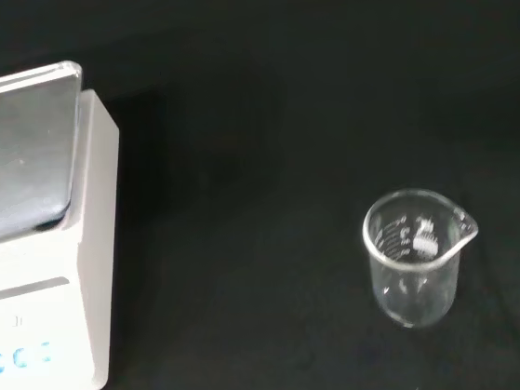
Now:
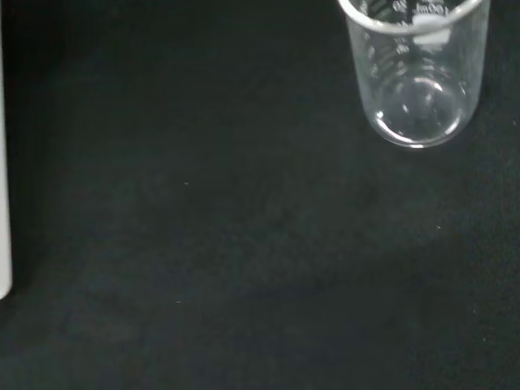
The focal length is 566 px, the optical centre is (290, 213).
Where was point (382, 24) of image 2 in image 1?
[390, 260]
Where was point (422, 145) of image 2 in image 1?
[412, 326]
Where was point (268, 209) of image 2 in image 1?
[298, 353]
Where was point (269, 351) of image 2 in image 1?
out of view
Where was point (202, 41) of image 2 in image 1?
[266, 216]
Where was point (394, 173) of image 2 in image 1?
[390, 342]
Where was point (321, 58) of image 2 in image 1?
[349, 245]
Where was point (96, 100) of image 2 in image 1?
[183, 248]
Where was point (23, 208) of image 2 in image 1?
[121, 321]
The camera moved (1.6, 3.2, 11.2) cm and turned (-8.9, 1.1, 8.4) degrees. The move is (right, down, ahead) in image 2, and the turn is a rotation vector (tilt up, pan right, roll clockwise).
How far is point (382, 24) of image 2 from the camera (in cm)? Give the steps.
In image 1: (390, 260)
Lens distortion: small
Corrected for the turn = (390, 260) rotated by (8.9, -1.1, -8.4) degrees = (378, 158)
Parallax in y = 158 - 24 = 134 px
Pixels from centre = 158 - 213 = -55 px
Depth = (focal length * move down - pixels from centre * move ahead) / parallax = (566 * 3.2 - (-55) * 11.2) / 134 = (1811.2 - (-616)) / 134 = 2427.2 / 134 = 18.1 cm
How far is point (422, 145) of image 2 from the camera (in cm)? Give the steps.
In image 1: (412, 326)
Lens distortion: small
Corrected for the turn = (412, 326) rotated by (8.9, -1.1, -8.4) degrees = (407, 219)
Parallax in y = 219 - 145 = 74 px
Pixels from centre = 219 - 213 = 6 px
Depth = (focal length * move down - pixels from centre * move ahead) / parallax = (566 * 3.2 - 6 * 11.2) / 74 = (1811.2 - 67.2) / 74 = 1744 / 74 = 23.6 cm
